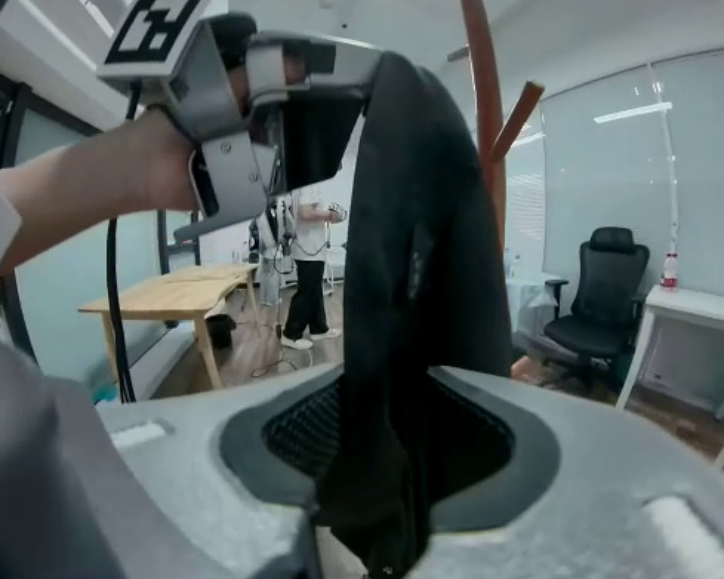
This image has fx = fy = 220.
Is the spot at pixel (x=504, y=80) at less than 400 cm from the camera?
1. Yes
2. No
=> 1
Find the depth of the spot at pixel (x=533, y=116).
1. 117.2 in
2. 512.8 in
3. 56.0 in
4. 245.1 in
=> 3
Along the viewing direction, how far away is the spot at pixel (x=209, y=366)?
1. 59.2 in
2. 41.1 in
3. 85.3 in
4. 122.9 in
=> 2
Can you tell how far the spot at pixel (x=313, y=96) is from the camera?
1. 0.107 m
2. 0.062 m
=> 1
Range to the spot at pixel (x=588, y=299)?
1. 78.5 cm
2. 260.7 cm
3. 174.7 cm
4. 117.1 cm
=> 4
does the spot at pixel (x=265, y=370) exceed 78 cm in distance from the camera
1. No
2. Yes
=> 2
